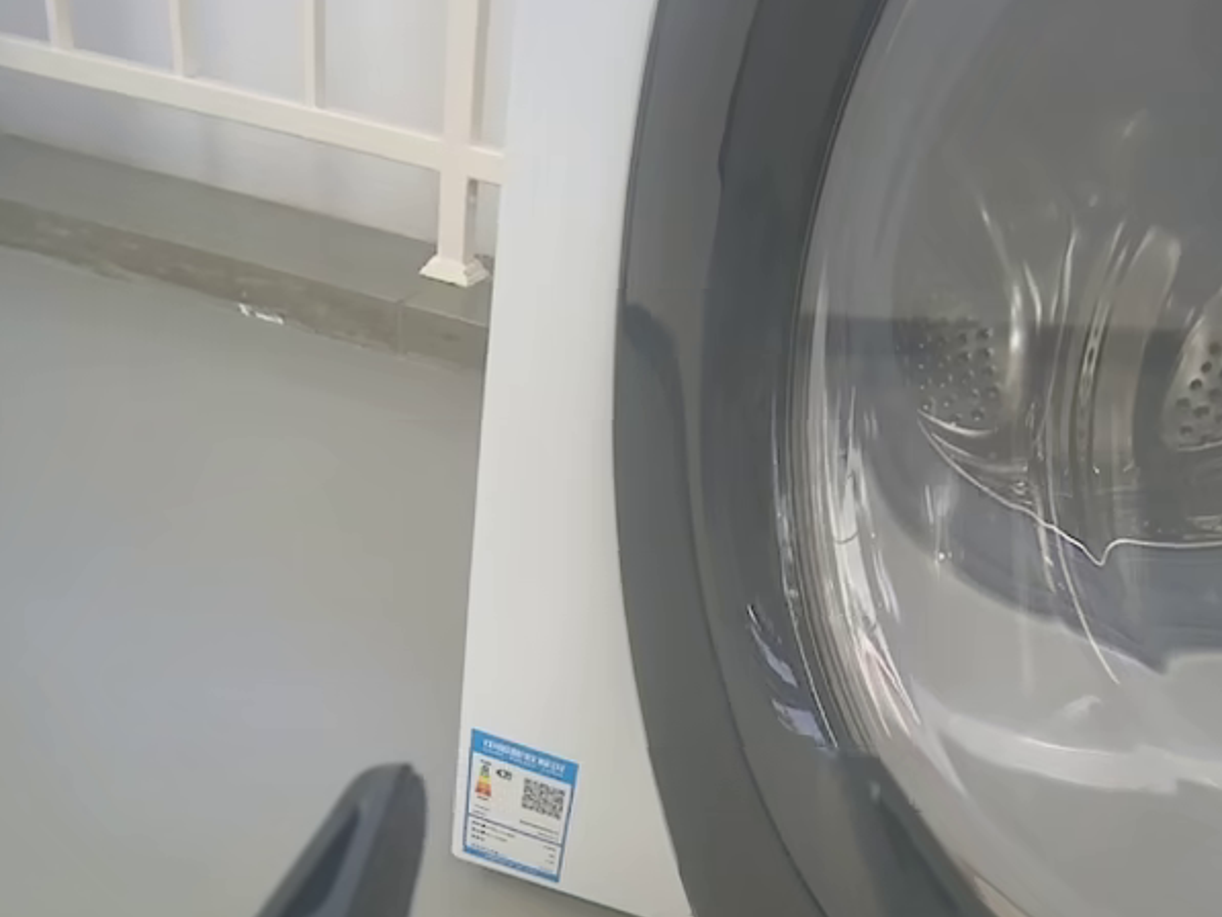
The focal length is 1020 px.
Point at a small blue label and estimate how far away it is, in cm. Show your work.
Location: (518, 803)
Endpoints: (466, 797), (570, 816)
Size in pixels = √((570 − 466)² + (816 − 797)²) = 106 px
Actual size ≈ 6.6 cm
Distance from the camera = focal length × actual size ÷ size in pixels = 1020 × 6.6 ÷ 106 = 63.5 cm
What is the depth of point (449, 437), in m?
1.103
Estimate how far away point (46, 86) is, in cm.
132.0
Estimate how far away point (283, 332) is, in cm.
123.8
